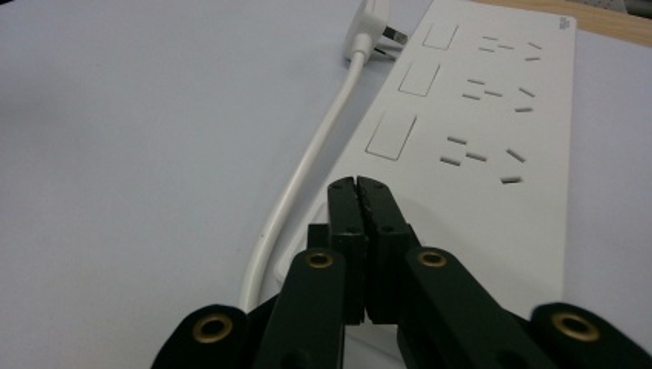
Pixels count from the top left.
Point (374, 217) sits 80 mm from the camera.
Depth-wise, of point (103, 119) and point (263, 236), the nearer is point (263, 236).
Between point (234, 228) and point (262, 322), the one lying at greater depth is point (234, 228).
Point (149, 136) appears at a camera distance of 190 mm.
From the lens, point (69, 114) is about 206 mm away.
